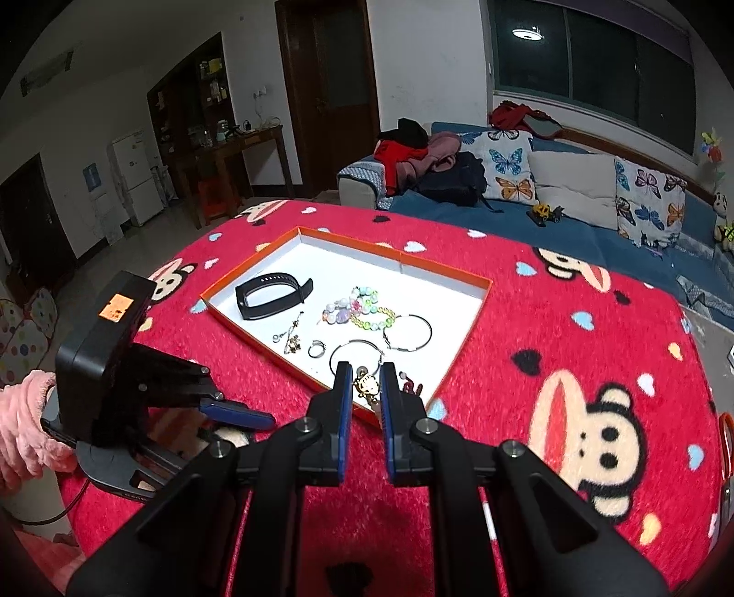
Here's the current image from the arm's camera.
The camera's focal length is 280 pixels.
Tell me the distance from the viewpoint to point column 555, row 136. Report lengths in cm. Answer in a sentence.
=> Point column 555, row 136 sits 129.4 cm from the camera.
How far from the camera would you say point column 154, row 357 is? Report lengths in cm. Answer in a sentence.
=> Point column 154, row 357 sits 17.5 cm from the camera.
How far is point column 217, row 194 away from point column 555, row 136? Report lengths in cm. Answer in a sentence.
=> The Euclidean distance from point column 217, row 194 to point column 555, row 136 measures 295.6 cm.
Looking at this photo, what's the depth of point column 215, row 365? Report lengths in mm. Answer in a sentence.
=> The range from the camera to point column 215, row 365 is 267 mm.
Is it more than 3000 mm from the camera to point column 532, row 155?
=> No.
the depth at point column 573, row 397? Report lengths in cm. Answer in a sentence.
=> Point column 573, row 397 has a depth from the camera of 19.7 cm.
